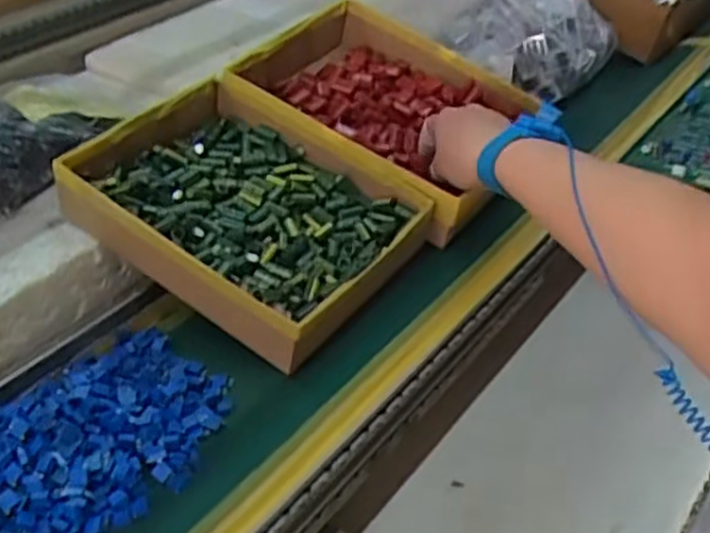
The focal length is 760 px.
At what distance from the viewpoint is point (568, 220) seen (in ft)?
1.641

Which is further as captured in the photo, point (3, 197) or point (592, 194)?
point (3, 197)

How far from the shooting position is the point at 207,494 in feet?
1.453

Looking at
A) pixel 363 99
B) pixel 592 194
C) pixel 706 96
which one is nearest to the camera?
pixel 592 194

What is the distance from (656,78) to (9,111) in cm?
69.4

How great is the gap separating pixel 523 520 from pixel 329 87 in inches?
16.26

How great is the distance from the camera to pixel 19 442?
0.446m

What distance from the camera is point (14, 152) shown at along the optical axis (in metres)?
0.597

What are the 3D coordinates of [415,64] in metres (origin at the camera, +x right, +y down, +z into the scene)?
(0.061, -0.203, 0.762)

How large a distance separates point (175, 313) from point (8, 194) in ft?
0.524

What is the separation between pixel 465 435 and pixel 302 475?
0.188 metres

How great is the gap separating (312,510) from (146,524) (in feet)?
0.317

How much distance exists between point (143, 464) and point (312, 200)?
25.8 centimetres

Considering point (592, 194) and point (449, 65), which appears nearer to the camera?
point (592, 194)

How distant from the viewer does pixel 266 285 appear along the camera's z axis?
536mm

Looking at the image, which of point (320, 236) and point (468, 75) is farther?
point (468, 75)

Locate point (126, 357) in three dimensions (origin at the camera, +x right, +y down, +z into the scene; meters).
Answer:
(-0.159, 0.063, 0.523)

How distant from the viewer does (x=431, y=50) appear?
0.745m

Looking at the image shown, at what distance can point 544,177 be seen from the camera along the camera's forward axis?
0.514 m

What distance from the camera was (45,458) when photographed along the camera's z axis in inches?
17.44

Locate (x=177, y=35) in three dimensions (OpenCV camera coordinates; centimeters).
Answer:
(-20.1, -26.2, 85.6)

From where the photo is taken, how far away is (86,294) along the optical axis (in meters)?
0.589

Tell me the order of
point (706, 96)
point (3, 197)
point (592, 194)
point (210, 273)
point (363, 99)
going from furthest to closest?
point (706, 96), point (363, 99), point (3, 197), point (210, 273), point (592, 194)
